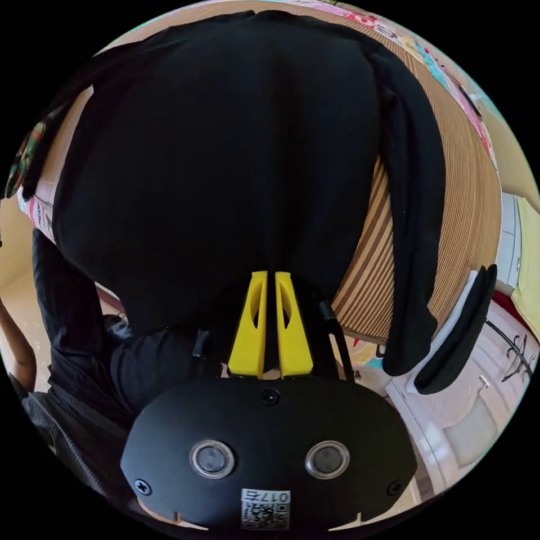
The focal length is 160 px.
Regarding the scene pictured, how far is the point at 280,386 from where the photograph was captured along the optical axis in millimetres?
47

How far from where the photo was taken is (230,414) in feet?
0.126

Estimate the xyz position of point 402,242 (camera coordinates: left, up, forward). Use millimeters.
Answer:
(-162, 41, 153)

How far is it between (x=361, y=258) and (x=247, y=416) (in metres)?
0.186

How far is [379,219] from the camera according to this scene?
0.153 metres

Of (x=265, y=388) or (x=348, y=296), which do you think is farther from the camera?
(x=348, y=296)

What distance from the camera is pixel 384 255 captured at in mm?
168

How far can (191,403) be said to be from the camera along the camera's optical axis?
0.131ft

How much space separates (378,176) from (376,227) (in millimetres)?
61

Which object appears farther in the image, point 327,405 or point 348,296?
point 348,296

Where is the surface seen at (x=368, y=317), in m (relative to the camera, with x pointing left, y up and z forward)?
(-0.141, -0.060, 0.199)

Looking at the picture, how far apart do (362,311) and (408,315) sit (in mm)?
79

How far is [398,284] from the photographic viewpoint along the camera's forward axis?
0.579 ft

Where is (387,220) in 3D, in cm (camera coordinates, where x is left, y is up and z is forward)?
(-14.0, 6.7, 15.3)

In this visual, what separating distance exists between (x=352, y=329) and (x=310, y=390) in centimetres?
19.2

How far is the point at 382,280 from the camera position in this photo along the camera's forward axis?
180 millimetres

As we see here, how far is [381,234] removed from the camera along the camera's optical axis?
0.523ft

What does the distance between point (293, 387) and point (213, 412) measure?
2.9 cm

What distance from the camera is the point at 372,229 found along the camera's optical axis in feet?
0.516
